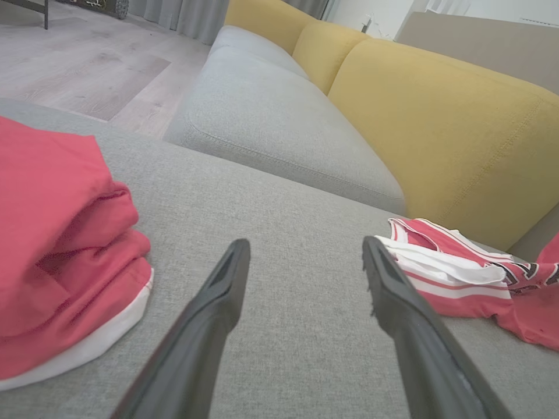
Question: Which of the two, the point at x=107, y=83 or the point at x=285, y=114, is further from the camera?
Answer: point at x=107, y=83

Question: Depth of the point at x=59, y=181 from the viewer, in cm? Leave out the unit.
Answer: 15.9

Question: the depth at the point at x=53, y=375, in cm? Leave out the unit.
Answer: 13.0

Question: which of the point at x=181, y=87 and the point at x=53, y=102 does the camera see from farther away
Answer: point at x=181, y=87

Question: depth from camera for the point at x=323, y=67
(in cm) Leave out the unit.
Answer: 166.6

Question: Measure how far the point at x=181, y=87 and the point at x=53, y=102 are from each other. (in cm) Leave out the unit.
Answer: 78.7

